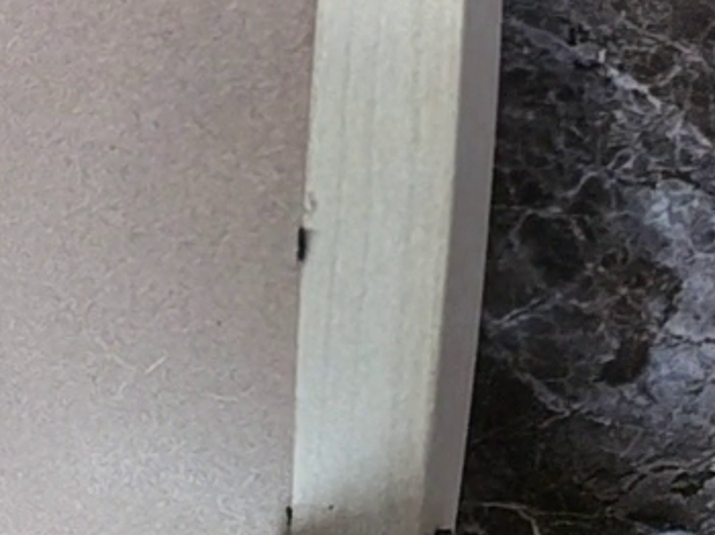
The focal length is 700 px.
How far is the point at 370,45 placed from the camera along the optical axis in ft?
0.273

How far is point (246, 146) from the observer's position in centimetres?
10.3

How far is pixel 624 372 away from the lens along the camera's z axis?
97 millimetres

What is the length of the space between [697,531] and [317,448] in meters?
0.061

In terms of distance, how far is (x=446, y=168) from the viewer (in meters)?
0.080

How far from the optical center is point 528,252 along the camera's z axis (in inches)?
3.94

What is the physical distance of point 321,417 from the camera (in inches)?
3.49

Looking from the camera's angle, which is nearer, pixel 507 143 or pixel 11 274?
pixel 507 143

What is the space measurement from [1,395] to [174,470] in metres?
0.044

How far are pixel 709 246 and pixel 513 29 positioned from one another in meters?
0.042

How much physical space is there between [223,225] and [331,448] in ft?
0.126

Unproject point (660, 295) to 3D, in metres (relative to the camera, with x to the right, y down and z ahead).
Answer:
(0.043, 0.004, 0.094)

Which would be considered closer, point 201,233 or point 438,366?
point 438,366

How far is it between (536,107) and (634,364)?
4.0cm

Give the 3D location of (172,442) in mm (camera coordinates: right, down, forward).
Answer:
(-31, 30, 113)

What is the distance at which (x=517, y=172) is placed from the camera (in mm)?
99

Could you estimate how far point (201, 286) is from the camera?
108mm

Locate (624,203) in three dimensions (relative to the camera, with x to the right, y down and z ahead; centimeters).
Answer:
(3.8, -0.9, 9.4)

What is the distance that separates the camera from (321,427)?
89 mm

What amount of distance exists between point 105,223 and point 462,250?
62mm
